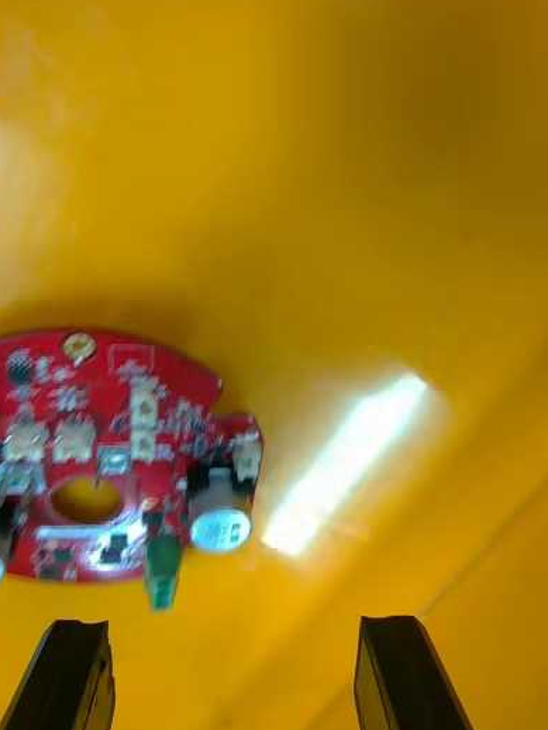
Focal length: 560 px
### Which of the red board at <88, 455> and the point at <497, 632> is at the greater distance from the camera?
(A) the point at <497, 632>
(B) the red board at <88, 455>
(A) the point at <497, 632>

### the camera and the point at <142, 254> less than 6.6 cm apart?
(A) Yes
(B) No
(B) No

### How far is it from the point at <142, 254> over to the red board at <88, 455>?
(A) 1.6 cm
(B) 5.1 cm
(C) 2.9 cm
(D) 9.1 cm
(B) 5.1 cm

